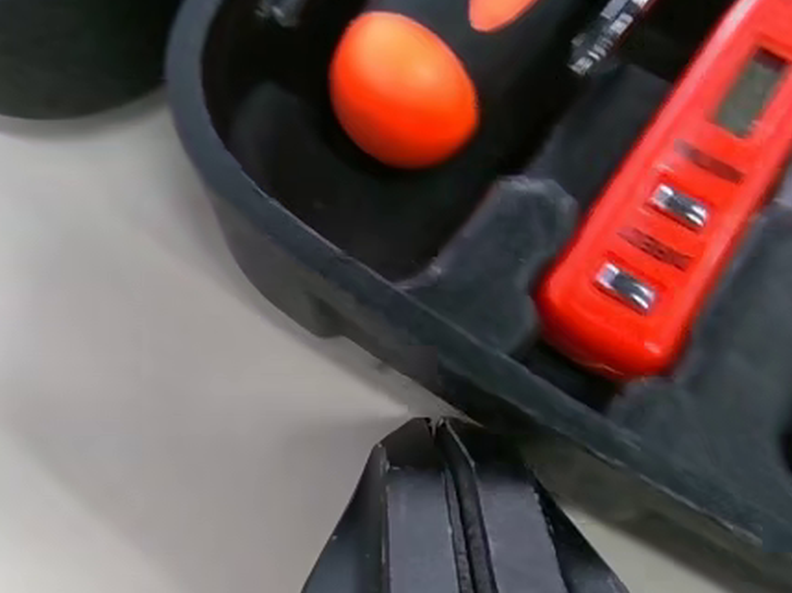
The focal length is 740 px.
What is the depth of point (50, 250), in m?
0.103
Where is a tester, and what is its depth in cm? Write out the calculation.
Location: (691, 163)
Edge pixels: (653, 120), (770, 186)
Apparent size = √((770 − 653)² + (186 − 120)²) = 134 px
Physical size ≈ 1.7 cm
Depth = focal length × physical size ÷ apparent size = 740 × 1.7 ÷ 134 = 9.4 cm
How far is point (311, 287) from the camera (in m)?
0.083
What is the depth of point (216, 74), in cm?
9.0
